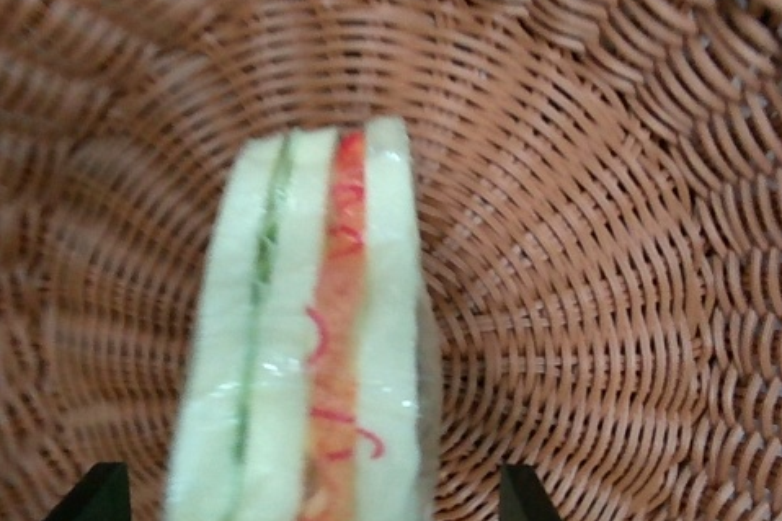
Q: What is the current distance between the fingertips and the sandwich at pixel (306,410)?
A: My estimate: 1.7 in.
